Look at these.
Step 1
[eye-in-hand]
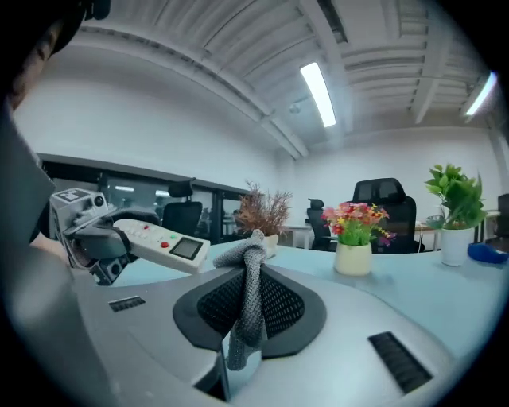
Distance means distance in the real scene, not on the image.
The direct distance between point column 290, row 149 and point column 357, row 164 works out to 1.64 meters.
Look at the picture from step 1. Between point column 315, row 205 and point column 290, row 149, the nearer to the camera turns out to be point column 315, row 205.
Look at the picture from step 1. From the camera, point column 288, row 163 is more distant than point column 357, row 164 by 0.99 meters.
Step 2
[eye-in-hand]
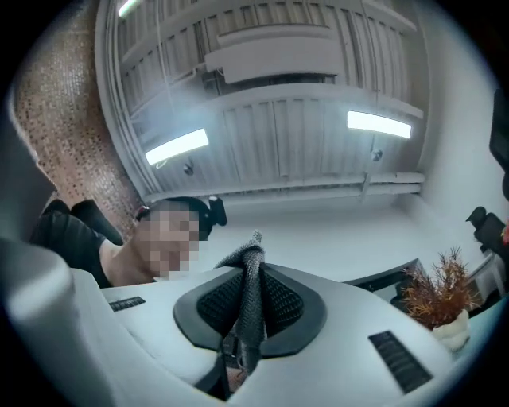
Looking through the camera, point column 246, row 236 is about 2.08 meters away.
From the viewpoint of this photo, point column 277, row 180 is 1.72 meters away.
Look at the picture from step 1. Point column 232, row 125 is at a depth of 2.13 meters.
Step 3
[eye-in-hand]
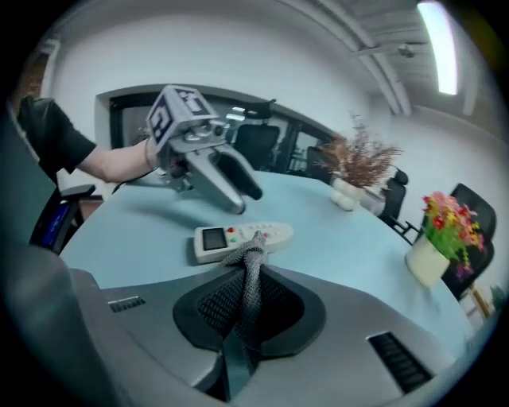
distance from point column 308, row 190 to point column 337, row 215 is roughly 0.17 meters
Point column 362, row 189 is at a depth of 0.30 meters.
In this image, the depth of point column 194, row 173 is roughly 0.14 meters.
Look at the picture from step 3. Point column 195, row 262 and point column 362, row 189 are 0.47 meters apart.
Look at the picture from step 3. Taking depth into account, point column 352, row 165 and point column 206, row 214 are 0.41 meters apart.
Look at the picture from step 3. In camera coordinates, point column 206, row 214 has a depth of 0.22 meters.
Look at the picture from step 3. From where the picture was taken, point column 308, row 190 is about 0.45 meters away.
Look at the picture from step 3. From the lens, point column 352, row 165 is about 0.29 meters away.
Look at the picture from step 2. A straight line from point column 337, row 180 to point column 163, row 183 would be 3.55 meters long.
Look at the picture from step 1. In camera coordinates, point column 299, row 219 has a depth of 2.96 meters.
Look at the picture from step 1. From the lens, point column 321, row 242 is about 1.55 meters away.
